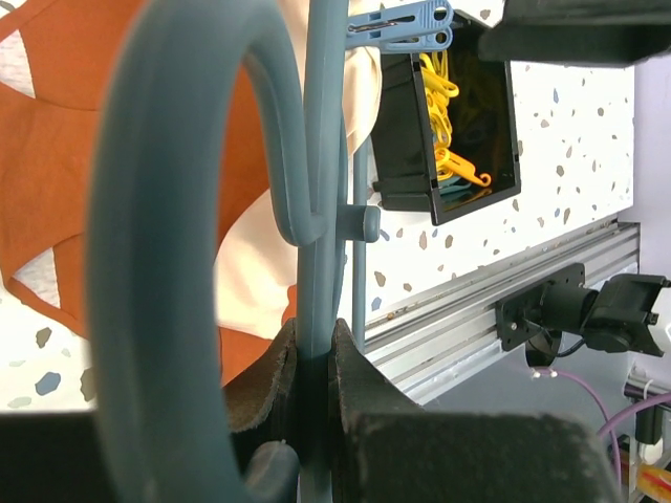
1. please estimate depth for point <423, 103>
12.3 in.
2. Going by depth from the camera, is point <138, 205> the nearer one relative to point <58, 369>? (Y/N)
Y.
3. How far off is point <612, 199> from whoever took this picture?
26.0 in.
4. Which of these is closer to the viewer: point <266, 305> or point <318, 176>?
Point <318, 176>.
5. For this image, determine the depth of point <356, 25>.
6.9 in.
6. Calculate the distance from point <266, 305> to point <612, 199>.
24.2 in.
